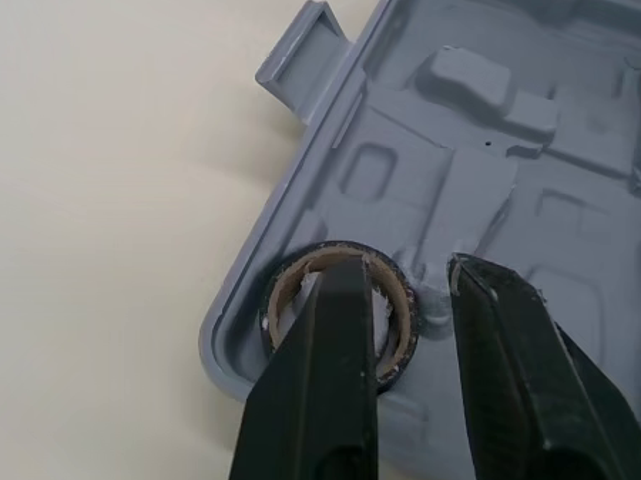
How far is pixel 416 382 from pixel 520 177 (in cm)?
7.8

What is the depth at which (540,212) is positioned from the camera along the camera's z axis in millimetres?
173

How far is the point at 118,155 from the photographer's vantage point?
7.45 inches

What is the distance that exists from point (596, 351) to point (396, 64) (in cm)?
11.8

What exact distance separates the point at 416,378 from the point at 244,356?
0.146 feet

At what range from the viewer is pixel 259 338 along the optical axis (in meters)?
0.143

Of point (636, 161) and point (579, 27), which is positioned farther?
point (579, 27)

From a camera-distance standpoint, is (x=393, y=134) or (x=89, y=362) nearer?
(x=89, y=362)

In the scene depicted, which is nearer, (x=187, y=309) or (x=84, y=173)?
(x=187, y=309)

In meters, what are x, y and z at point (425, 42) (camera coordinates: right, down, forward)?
(0.040, -0.076, 0.209)

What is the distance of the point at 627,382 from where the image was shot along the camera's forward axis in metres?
0.145

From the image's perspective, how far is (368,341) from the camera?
7.1 centimetres

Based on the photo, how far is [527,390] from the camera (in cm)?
6.1

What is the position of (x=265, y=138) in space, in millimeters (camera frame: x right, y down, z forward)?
(-18, -35, 194)

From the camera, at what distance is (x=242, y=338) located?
14.1cm

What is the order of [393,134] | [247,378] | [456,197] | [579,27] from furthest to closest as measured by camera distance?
1. [579,27]
2. [393,134]
3. [456,197]
4. [247,378]

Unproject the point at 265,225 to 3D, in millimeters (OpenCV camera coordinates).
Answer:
(-14, -4, 149)

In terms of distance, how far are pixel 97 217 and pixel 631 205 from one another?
0.169 m

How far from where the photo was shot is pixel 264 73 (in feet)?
0.522

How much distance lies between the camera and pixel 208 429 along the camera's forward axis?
0.477 feet

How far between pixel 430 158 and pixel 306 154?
4.2 centimetres

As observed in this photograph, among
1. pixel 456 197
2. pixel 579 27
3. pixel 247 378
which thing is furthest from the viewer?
pixel 579 27

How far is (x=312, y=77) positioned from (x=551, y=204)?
0.086m
